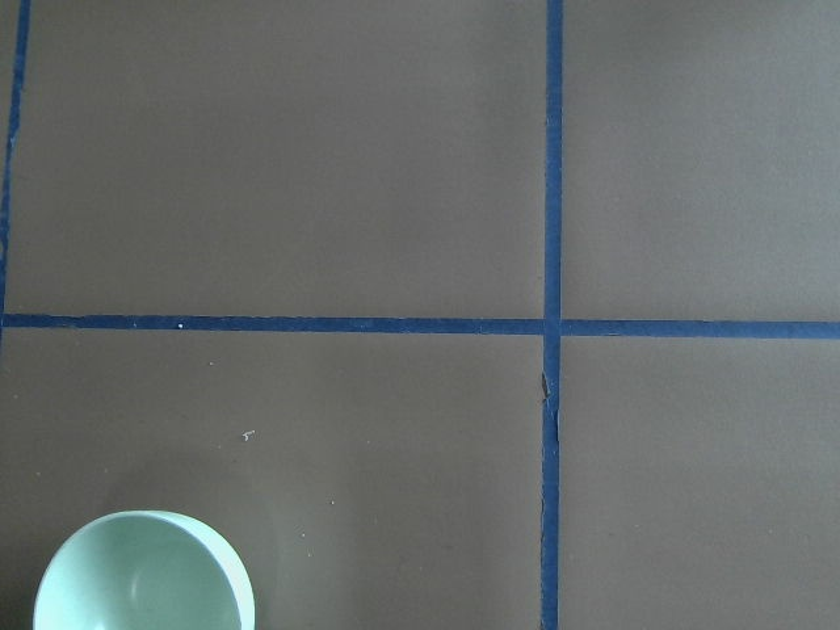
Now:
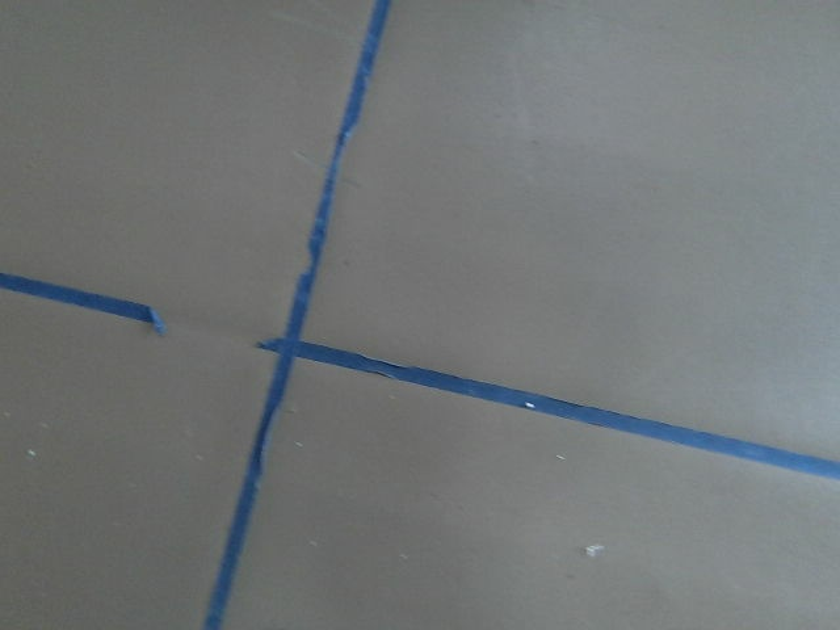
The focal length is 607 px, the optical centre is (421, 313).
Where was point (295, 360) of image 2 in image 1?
[5, 330]
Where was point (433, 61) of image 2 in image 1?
[67, 62]
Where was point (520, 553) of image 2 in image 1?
[192, 449]
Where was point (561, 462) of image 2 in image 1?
[212, 367]
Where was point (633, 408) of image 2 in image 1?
[262, 310]
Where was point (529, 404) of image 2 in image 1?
[181, 325]
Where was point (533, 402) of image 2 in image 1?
[184, 323]
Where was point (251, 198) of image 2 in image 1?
out of view
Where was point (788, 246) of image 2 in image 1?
[365, 142]
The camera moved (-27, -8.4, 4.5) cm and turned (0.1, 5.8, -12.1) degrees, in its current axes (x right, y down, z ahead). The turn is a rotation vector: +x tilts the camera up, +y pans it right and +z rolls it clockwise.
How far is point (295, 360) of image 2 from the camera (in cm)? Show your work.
Same point in image 1: (5, 330)
Lens distortion: small
Corrected for the turn = (5, 330) rotated by (-0.1, -5.8, 12.1) degrees = (-86, 231)
Parallax in x = -86 - 295 = -381 px
Pixels from centre = -86 - 421 = -507 px
Depth = (focal length · move right - pixels from centre · move ahead) / parallax = (607 · (-27) - (-507) · 4.5) / (-381) = (-16389 - (-2281.5)) / (-381) = -14107.5 / (-381) = 37.0 cm
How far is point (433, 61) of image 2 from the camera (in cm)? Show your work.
Same point in image 1: (67, 62)
Lens distortion: small
Corrected for the turn = (67, 62) rotated by (-0.1, -5.8, 12.1) degrees = (46, -32)
Parallax in x = 46 - 433 = -387 px
Pixels from centre = 46 - 421 = -375 px
Depth = (focal length · move right - pixels from centre · move ahead) / parallax = (607 · (-27) - (-375) · 4.5) / (-387) = (-16389 - (-1687.5)) / (-387) = -14701.5 / (-387) = 38.0 cm
